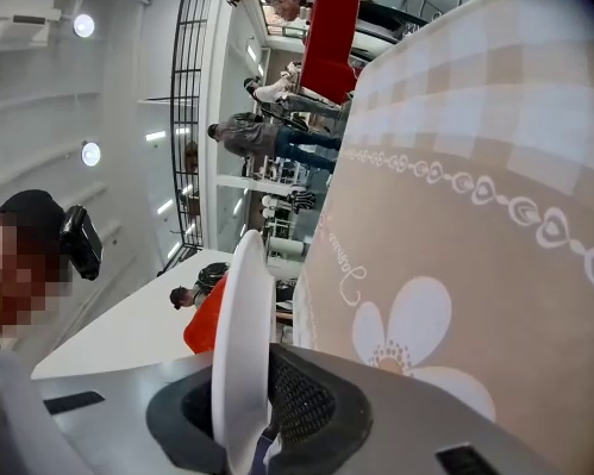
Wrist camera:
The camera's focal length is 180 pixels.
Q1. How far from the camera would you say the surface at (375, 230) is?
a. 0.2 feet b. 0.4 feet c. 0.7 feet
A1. c.

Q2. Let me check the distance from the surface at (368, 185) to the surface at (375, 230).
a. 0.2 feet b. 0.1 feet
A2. a.

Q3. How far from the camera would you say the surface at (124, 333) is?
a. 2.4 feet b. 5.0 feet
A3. b.

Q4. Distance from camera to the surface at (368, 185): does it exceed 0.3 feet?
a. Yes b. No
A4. a.

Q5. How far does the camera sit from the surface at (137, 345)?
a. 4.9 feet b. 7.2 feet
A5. a.

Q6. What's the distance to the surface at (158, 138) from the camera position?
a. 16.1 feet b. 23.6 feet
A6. a.

